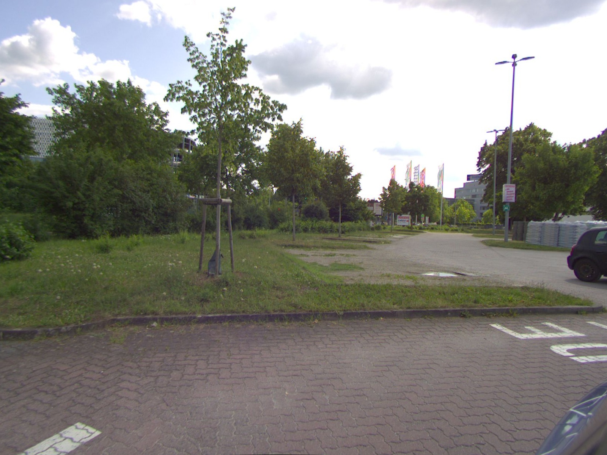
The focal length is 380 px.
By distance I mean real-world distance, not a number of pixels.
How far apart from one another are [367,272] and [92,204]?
39.0 feet

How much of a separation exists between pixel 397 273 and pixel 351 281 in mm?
1780

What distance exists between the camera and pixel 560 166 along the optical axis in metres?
26.9

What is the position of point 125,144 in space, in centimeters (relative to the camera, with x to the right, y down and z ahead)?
(-1192, -537, 2441)

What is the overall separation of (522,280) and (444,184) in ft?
210

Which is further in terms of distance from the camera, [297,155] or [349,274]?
[297,155]

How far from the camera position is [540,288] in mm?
7547

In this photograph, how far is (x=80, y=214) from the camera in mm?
15070

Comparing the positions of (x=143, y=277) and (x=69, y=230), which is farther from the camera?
(x=69, y=230)

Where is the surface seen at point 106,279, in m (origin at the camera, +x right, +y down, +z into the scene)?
(-3.22, 0.82, 5.97)

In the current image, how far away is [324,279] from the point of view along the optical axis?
7.13 m

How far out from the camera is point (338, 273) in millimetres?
8666

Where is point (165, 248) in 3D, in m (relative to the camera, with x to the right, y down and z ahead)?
(-4.37, 0.65, 11.65)

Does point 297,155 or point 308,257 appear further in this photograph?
point 297,155

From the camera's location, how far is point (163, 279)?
6.33 m

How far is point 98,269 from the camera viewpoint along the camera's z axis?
698 centimetres

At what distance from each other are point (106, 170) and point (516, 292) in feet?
50.9

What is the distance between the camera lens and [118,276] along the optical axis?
667 cm

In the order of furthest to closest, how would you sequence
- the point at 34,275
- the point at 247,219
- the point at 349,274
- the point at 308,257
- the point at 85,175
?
the point at 247,219 → the point at 85,175 → the point at 308,257 → the point at 349,274 → the point at 34,275

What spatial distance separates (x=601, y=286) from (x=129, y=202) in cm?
1676

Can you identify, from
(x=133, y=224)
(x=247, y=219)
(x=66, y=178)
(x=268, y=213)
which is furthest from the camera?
(x=268, y=213)

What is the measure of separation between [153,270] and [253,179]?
33472 millimetres

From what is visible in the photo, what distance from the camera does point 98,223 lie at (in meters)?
15.4
